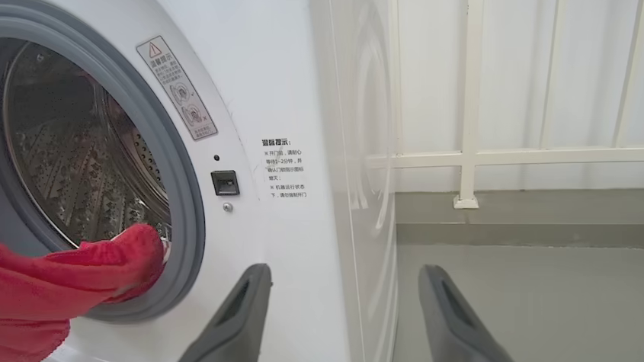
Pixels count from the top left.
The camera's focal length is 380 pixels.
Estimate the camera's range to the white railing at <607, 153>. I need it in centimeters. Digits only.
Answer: 106.5
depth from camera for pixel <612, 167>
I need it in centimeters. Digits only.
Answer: 114.6
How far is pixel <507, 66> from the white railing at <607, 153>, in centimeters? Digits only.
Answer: 38.4
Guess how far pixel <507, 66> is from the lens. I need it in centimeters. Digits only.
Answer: 115.1
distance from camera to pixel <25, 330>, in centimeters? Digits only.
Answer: 28.7
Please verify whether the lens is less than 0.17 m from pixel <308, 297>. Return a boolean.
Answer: false
